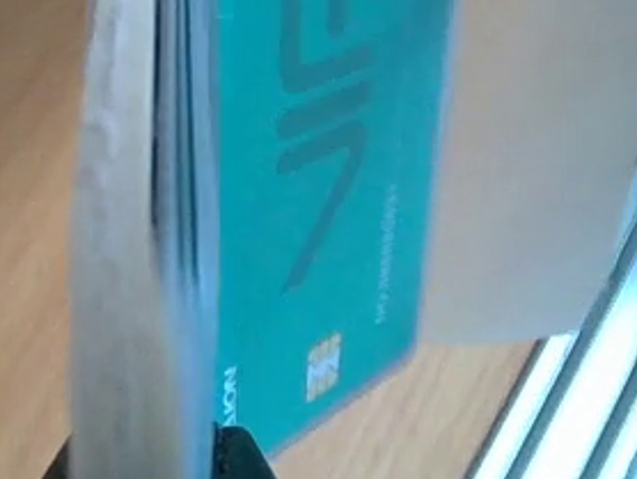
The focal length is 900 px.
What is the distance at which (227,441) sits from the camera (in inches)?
3.47

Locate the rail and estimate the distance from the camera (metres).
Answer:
(619, 374), 0.448 metres

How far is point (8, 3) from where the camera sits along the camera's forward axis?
1.259 ft

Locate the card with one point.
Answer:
(333, 143)

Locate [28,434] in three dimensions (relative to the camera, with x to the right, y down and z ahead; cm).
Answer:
(-11.7, 7.9, 35.7)

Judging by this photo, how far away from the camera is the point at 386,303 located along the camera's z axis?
162mm

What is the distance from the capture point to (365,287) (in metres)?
0.154

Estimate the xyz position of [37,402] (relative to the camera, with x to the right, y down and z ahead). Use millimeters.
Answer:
(-115, 67, 360)

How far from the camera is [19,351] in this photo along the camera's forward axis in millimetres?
361

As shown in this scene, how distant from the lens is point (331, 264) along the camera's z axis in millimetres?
143

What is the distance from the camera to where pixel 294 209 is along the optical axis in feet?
0.420

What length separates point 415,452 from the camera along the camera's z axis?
0.409 meters
